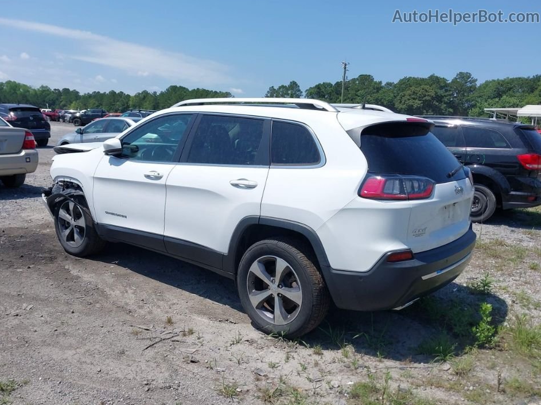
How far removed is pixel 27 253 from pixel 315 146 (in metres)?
3.92

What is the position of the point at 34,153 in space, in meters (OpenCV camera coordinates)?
(-4.60, -0.95, 9.38)

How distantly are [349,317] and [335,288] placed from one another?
919 mm

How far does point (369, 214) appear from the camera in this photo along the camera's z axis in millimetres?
3314

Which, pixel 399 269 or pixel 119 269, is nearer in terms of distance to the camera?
pixel 399 269

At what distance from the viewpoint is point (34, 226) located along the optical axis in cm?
693

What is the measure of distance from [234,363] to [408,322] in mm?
1659

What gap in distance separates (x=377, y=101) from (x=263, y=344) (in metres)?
67.0

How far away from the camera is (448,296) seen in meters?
4.81

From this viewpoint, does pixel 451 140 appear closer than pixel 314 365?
No

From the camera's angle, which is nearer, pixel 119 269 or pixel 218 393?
pixel 218 393

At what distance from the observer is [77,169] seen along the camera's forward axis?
17.8 ft

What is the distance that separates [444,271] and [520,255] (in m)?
3.13

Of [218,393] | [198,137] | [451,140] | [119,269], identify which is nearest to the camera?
[218,393]

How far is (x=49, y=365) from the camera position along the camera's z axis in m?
3.36

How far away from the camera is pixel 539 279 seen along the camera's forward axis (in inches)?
211

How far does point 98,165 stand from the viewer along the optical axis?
522 cm

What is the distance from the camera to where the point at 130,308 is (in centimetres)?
438

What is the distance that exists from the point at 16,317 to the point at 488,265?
5065mm

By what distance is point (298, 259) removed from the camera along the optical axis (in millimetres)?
3599

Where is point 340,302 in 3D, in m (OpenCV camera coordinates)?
(0.51, 0.73, 3.53)

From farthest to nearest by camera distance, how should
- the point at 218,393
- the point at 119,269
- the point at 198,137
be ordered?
the point at 119,269 > the point at 198,137 > the point at 218,393

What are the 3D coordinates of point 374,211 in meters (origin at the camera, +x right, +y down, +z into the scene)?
(0.71, 0.06, 3.30)
